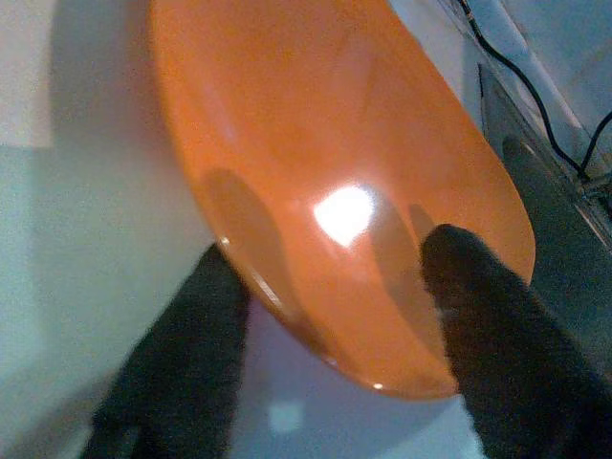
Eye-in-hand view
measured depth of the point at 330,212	0.139 m.
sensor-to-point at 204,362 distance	0.065 m.
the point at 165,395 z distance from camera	0.059 m.
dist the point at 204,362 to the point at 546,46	0.538 m.
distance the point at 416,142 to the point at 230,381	0.162 m.
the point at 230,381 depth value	0.072 m.
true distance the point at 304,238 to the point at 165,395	0.071 m.
